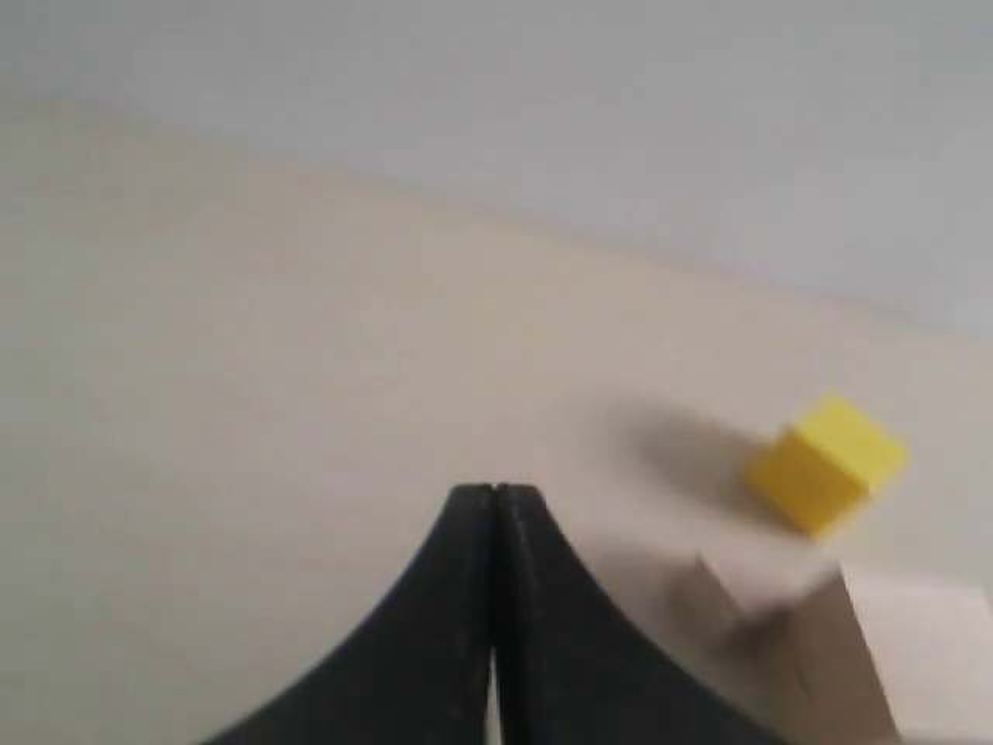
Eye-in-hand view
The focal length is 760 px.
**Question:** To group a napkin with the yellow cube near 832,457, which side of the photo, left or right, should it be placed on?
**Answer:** right

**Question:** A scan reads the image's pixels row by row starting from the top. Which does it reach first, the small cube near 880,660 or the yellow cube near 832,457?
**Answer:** the yellow cube

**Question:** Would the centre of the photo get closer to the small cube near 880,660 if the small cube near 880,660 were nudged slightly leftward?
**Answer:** yes

